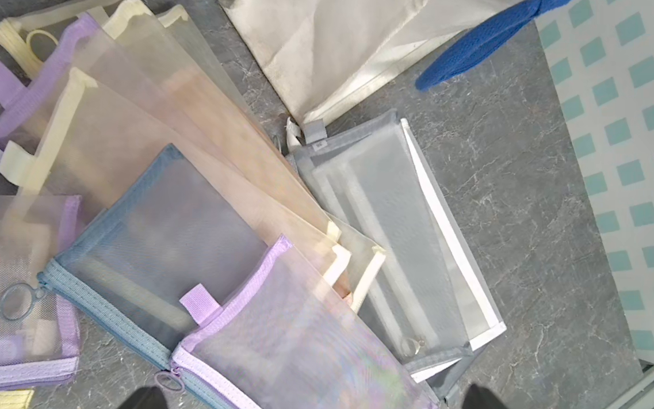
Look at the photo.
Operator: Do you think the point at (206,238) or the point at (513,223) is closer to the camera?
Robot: The point at (206,238) is the nearer one.
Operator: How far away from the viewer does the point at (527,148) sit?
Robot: I'd say 22.5 in.
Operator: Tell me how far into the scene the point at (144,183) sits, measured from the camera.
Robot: 10.1 in from the camera.
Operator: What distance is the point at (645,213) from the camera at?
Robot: Roughly 23.3 in from the viewpoint.
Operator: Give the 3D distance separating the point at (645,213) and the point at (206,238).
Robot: Roughly 25.1 in in a straight line.
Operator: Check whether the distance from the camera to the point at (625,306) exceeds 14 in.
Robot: yes
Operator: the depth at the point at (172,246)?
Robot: Close to 10.5 in.
